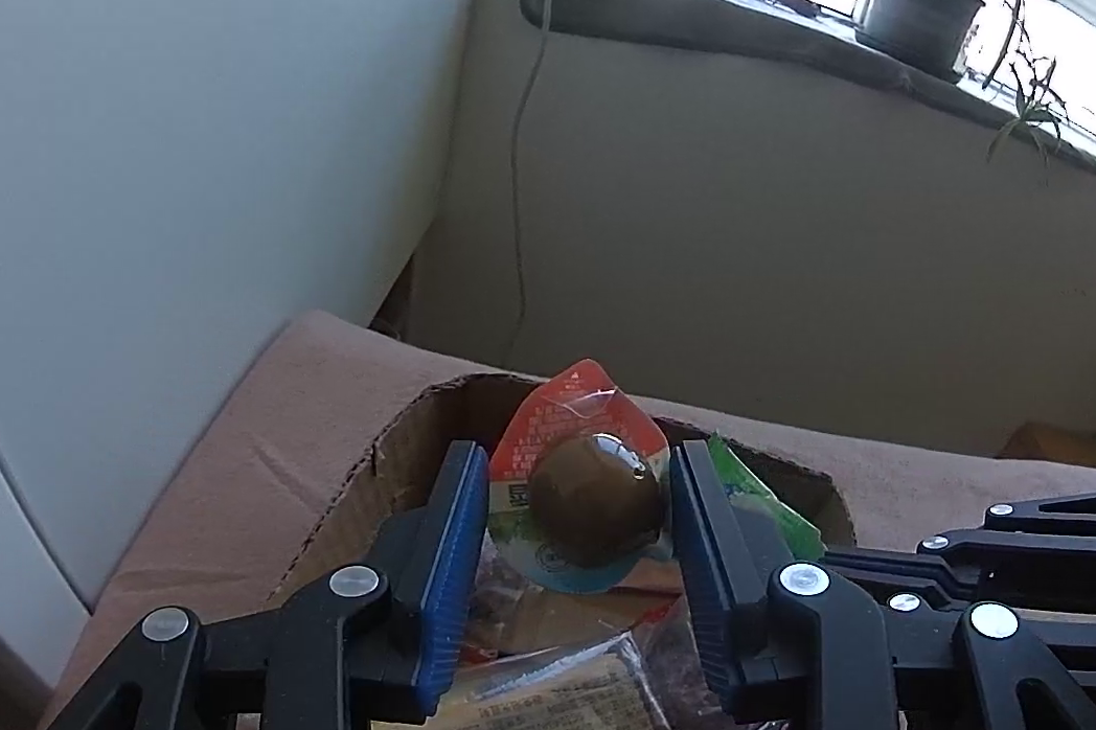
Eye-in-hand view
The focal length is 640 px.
**In the camera image, the brown egg at (593, 497) is present on which side of the potted plant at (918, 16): left or right?
Options: right | left**
left

**Which direction should a lid resting on the potted plant be shifted in the image to cover the brown egg at (593, 497) instead, left or right?
Options: right | left**
left

**For a loop over y counting up from 0 in top-left-origin pixel coordinates, which is reached first, the potted plant or the brown egg at (593, 497)?
Options: the potted plant | the brown egg**
the potted plant

**After rotating the image 180 degrees, would the potted plant be shown lower than the brown egg at (593, 497)?
Options: no | yes**
yes

